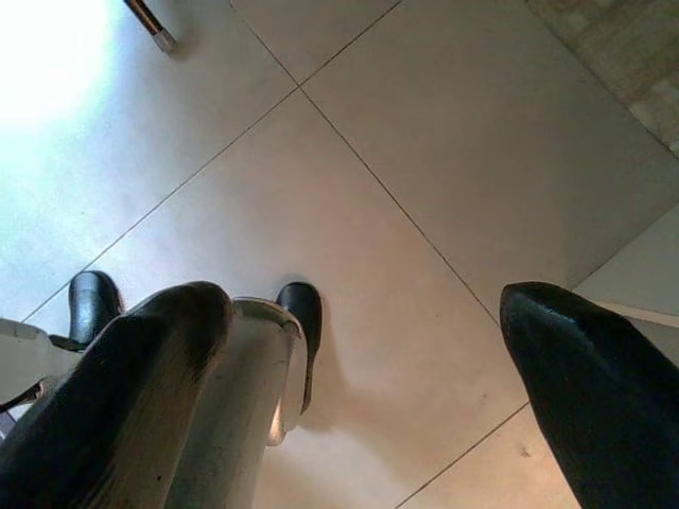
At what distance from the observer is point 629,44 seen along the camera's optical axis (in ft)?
1.940

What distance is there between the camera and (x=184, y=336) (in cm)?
7.8

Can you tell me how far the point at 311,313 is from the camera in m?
0.600

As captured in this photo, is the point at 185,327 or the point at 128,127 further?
the point at 128,127

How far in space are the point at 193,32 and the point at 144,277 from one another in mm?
363

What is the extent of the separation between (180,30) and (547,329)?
2.272ft

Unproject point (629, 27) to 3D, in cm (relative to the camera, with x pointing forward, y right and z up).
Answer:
(59.1, 40.2, 30.9)

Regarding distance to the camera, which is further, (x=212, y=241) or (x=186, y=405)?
(x=212, y=241)

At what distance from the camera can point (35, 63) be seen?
0.635 metres

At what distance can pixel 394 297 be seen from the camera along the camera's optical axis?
23.94 inches

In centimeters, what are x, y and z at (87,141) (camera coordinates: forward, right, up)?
(62.9, -36.8, 16.1)

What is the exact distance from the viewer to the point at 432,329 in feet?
1.984

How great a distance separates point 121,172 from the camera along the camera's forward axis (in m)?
0.626

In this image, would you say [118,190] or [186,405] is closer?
[186,405]

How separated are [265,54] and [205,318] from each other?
612 millimetres

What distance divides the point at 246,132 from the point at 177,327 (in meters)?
0.583

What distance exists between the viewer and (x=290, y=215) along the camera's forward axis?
2.015 feet

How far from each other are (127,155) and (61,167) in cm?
10.3

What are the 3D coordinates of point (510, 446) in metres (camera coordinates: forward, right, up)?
(0.601, 0.242, -0.275)

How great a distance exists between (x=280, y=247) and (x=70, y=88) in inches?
15.37

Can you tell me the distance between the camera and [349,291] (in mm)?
614
